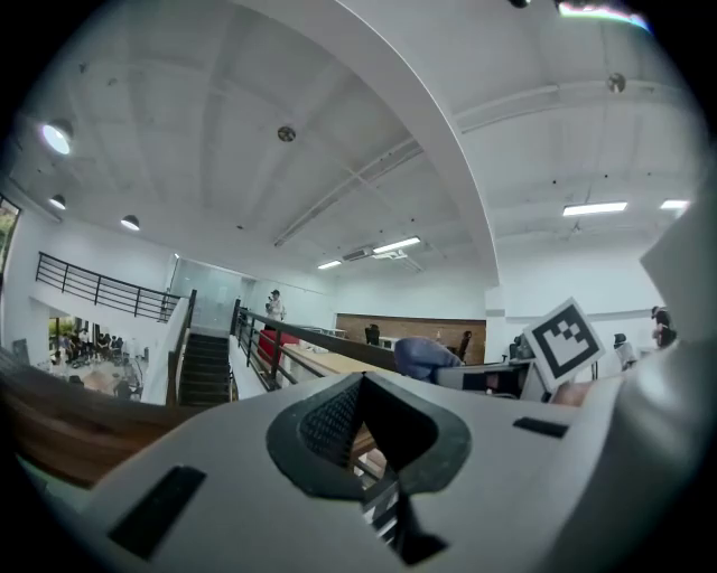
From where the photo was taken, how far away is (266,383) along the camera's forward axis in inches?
70.59

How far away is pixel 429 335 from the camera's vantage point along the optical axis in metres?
4.426

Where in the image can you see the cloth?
(425, 357)
